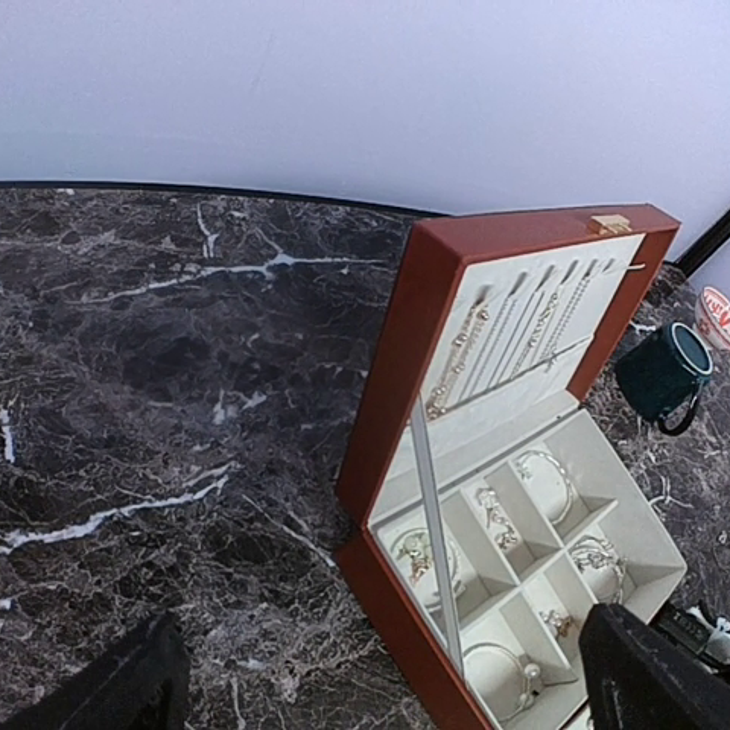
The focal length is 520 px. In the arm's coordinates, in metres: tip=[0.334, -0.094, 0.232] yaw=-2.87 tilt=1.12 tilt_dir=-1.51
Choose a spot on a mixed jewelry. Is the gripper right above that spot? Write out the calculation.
Mixed jewelry: pixel (592, 554)
Spot straight below the gripper: (232, 681)
Gap right in the picture ≈ 0.278 m
Gap up in the picture ≈ 0.101 m
Picture right, in the arm's axes = (cos(yaw), sin(yaw)) = (cos(-2.87), sin(-2.87)) = (-0.963, -0.268)
Picture up, in the arm's axes = (-sin(yaw), cos(yaw)) = (0.268, -0.963)
Move = gap right × picture right + gap up × picture up = 0.278 × (-0.963, -0.268) + 0.101 × (0.268, -0.963) = (-0.241, -0.172) m
New position = tip + move = (0.334, -0.094) + (-0.241, -0.172) = (0.093, -0.266) m
Length of the move = √((-0.241)² + (-0.172)²) = 0.296 m
Lined up (within 0.02 m)? 0.296 ≥ 0.02, so no
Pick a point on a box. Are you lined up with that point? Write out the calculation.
Box: pixel (476, 463)
Spot straight below the gripper: (232, 681)
Gap right in the picture ≈ 0.132 m
Gap up in the picture ≈ 0.139 m
Picture right, in the arm's axes = (cos(yaw), sin(yaw)) = (cos(-2.87), sin(-2.87)) = (-0.963, -0.268)
Picture up, in the arm's axes = (-sin(yaw), cos(yaw)) = (0.268, -0.963)
Move = gap right × picture right + gap up × picture up = 0.132 × (-0.963, -0.268) + 0.139 × (0.268, -0.963) = (-0.090, -0.169) m
New position = tip + move = (0.334, -0.094) + (-0.090, -0.169) = (0.244, -0.263) m
Length of the move = √((-0.090)² + (-0.169)²) = 0.191 m
Lined up (within 0.02 m)? 0.191 ≥ 0.02, so no
